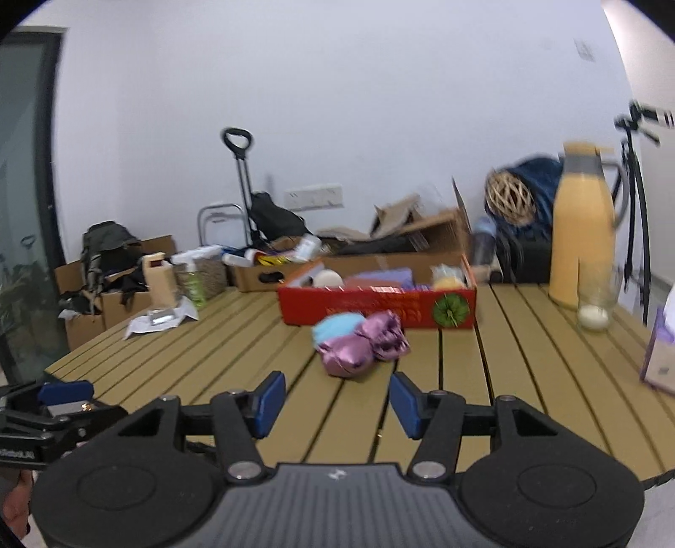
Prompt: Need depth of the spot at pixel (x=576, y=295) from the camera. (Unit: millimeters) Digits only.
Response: 449

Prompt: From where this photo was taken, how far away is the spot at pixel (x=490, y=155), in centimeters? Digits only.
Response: 100.0

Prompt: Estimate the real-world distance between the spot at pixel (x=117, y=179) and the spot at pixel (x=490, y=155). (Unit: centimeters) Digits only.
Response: 202.3

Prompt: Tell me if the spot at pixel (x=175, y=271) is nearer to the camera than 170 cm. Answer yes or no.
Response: Yes

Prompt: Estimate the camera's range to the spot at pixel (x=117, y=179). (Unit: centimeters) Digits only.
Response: 148.4

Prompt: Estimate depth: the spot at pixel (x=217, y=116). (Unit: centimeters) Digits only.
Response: 122.2

